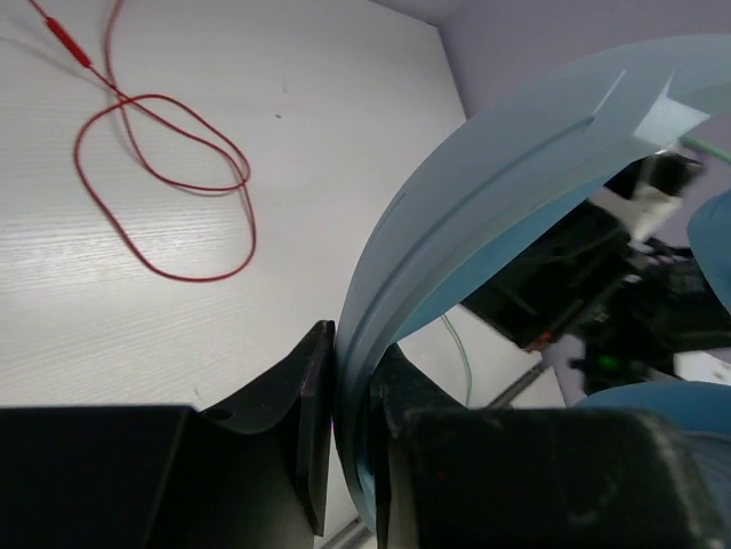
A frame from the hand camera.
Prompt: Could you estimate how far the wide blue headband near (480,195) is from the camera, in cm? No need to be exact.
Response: ~8 cm

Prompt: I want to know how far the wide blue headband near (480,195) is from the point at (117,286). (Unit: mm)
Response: ~375 mm

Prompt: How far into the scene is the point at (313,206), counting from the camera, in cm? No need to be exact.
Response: ~55 cm

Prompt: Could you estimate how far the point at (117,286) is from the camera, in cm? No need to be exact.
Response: ~38 cm

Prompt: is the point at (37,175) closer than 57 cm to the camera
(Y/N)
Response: Y

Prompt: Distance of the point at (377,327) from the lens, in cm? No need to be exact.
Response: ~10 cm

